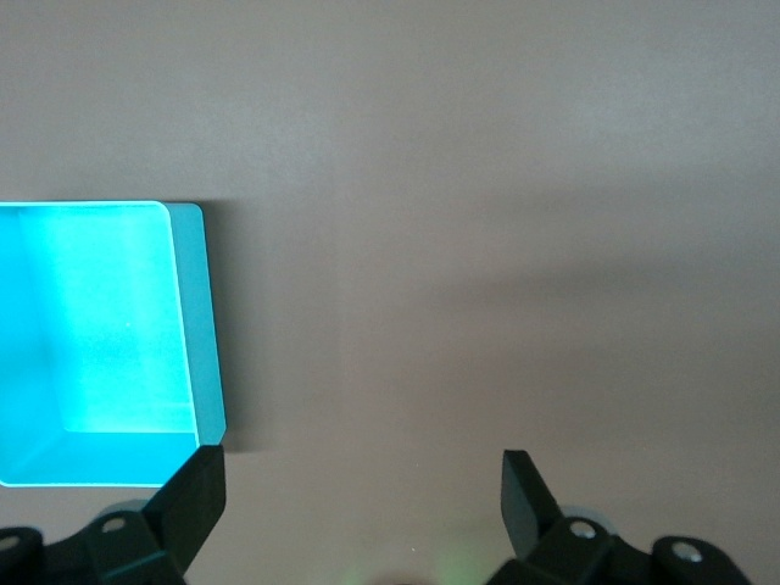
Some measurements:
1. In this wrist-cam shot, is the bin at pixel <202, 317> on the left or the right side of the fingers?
left
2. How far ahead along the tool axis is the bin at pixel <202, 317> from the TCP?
386 mm
